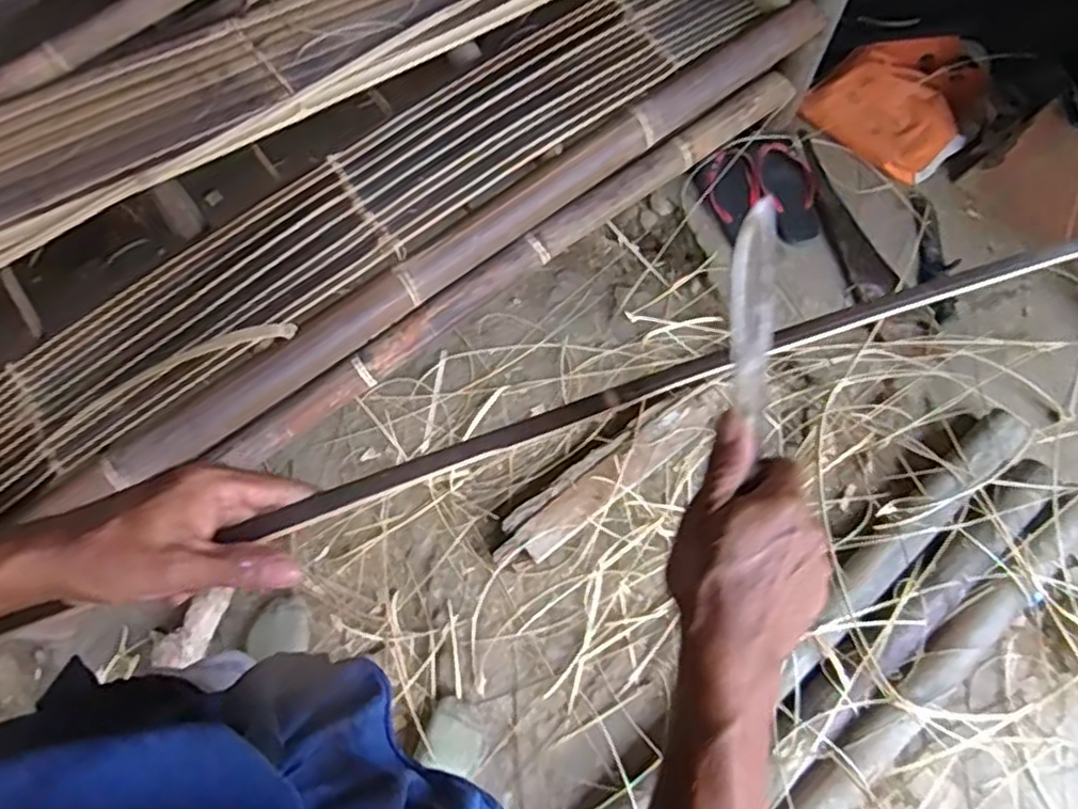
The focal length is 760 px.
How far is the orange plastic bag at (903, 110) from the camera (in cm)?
148.4
